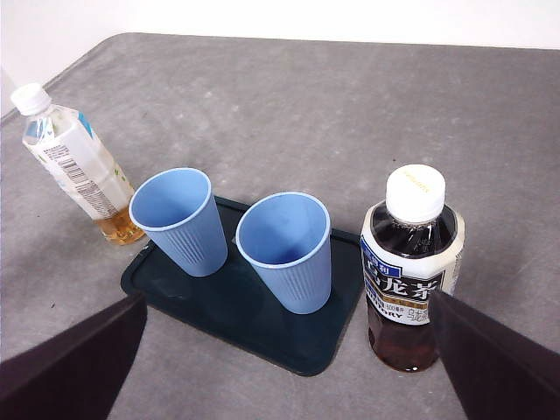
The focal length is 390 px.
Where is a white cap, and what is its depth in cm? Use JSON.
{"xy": [415, 200], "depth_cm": 21.1}
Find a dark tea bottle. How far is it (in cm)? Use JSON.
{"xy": [413, 235], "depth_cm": 22.4}
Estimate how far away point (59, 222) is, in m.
0.563
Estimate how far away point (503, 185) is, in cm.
45.2
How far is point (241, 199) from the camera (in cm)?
52.1
